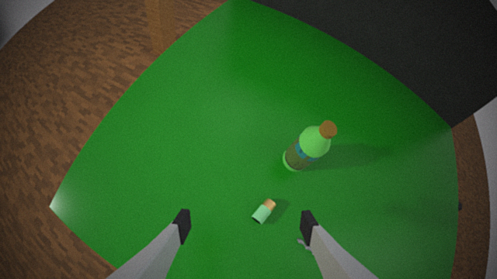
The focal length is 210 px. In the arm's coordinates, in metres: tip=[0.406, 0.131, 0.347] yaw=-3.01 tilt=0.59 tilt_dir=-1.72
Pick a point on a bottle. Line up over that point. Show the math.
Bottle: at (309, 146)
Where the gripper would land: (224, 225)
Error right in the image ≈ 0.138 m
Error up in the image ≈ 0.134 m
Image right, in the arm's axes = (cos(yaw), sin(yaw)) = (cos(-3.01), sin(-3.01)) = (-0.991, -0.131)
Image up, in the arm's axes = (-sin(yaw), cos(yaw)) = (0.131, -0.991)
Move = error right * image right + error up * image up = 0.138 * (-0.991, -0.131) + 0.134 * (0.131, -0.991) = (-0.119, -0.151) m
Target = tip + move = (0.406, 0.131) + (-0.119, -0.151) = (0.287, -0.020) m
Distance to move = sqrt((-0.119)^2 + (-0.151)^2) = 0.192 m
Already lined up (within 0.02 m)? 0.192 >= 0.02, so no
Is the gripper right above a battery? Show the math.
Battery: at (264, 211)
Where the gripper would land: (224, 225)
Error right in the image ≈ 0.076 m
Error up in the image ≈ 0.029 m
Image right, in the arm's axes = (cos(yaw), sin(yaw)) = (cos(-3.01), sin(-3.01)) = (-0.991, -0.131)
Image up, in the arm's axes = (-sin(yaw), cos(yaw)) = (0.131, -0.991)
Move = error right * image right + error up * image up = 0.076 * (-0.991, -0.131) + 0.029 * (0.131, -0.991) = (-0.072, -0.039) m
Target = tip + move = (0.406, 0.131) + (-0.072, -0.039) = (0.334, 0.092) m
Distance to move = sqrt((-0.072)^2 + (-0.039)^2) = 0.082 m
Lined up (within 0.02 m)? 0.082 >= 0.02, so no
